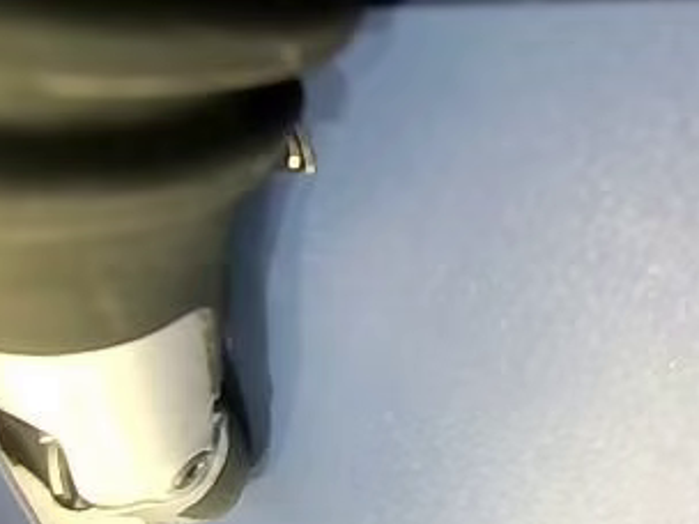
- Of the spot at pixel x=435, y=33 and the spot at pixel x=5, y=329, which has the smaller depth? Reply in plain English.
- the spot at pixel x=435, y=33
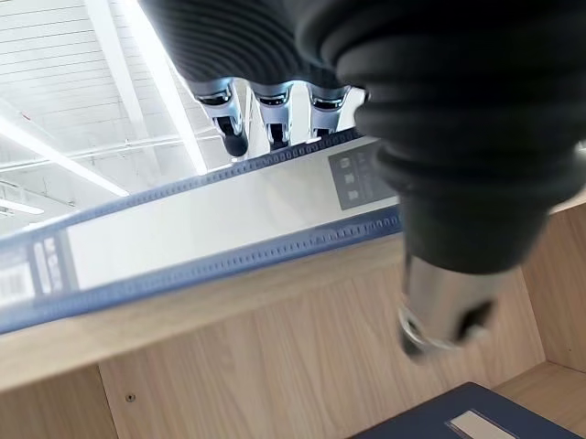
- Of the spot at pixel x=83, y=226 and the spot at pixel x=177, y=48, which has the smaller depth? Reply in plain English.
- the spot at pixel x=177, y=48
